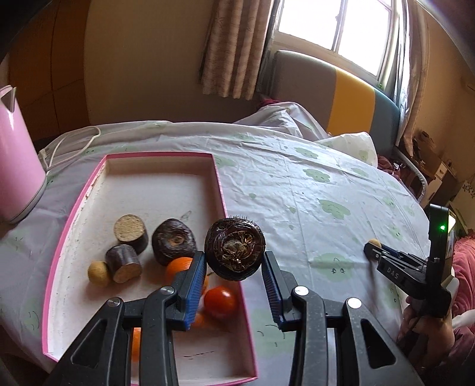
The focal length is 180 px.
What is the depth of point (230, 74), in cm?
82.0
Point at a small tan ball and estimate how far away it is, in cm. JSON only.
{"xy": [99, 272], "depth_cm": 12.6}
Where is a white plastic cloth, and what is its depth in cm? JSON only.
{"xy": [297, 190], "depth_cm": 31.0}
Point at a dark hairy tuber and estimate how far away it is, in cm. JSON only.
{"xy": [235, 248], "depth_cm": 11.3}
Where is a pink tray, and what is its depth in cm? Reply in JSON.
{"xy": [218, 191], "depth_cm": 23.8}
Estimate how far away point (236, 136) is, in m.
0.409
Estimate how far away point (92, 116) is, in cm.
109.7
